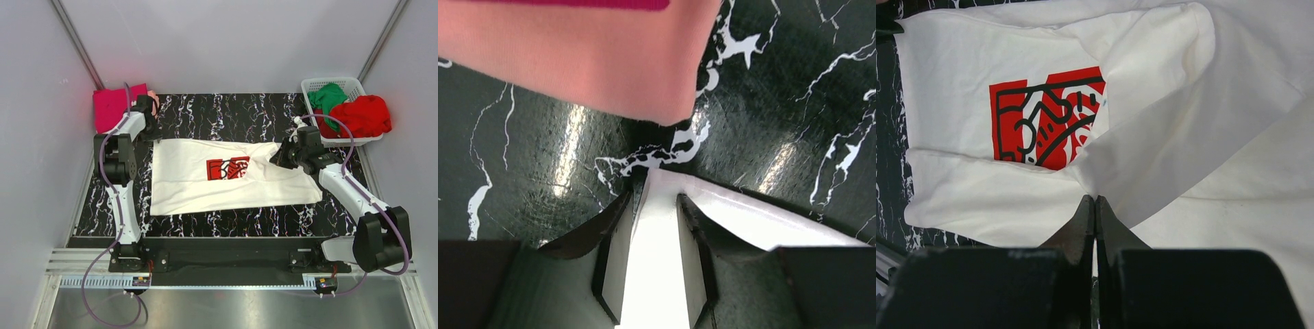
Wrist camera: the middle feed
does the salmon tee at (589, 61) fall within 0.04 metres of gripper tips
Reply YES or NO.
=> NO.
